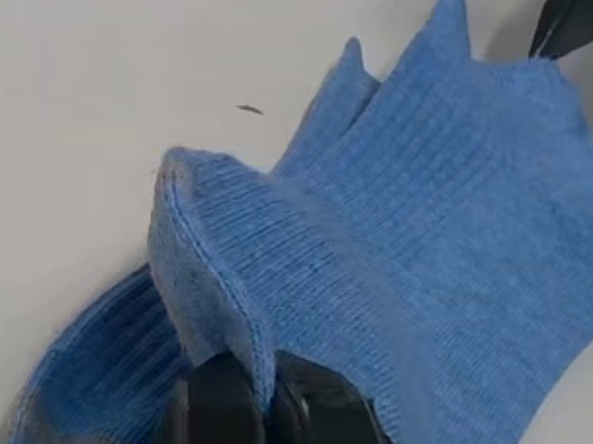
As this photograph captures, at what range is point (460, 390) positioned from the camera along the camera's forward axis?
166mm

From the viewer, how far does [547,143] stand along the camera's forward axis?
0.793 ft

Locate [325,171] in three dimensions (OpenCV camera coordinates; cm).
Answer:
(0.7, -1.2, 19.8)

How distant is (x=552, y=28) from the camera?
0.26 m

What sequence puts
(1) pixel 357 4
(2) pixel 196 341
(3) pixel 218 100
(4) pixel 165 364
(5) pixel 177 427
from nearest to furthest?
1. (5) pixel 177 427
2. (2) pixel 196 341
3. (4) pixel 165 364
4. (3) pixel 218 100
5. (1) pixel 357 4

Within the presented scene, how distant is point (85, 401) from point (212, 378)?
0.06 meters

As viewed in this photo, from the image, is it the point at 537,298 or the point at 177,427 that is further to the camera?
the point at 537,298

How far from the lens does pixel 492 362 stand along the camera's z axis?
0.578 feet

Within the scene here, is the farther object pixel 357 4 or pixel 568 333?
pixel 357 4

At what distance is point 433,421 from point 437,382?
1.1 cm

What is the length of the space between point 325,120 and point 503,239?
57 mm

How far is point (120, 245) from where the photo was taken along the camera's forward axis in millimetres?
170

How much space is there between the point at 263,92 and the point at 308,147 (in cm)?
3.4

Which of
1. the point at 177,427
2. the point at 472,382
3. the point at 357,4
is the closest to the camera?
the point at 177,427

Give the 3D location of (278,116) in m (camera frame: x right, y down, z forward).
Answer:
(-0.006, -0.030, 0.229)

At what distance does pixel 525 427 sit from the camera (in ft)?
0.56

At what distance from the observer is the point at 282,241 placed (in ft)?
0.43

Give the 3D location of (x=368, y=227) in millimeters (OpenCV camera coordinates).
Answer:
(17, 2, 189)

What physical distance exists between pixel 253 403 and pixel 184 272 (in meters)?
0.03

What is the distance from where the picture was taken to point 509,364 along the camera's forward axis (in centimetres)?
17.9

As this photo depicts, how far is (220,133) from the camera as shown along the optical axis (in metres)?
0.21

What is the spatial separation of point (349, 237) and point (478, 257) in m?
0.04

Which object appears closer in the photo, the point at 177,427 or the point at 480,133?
the point at 177,427
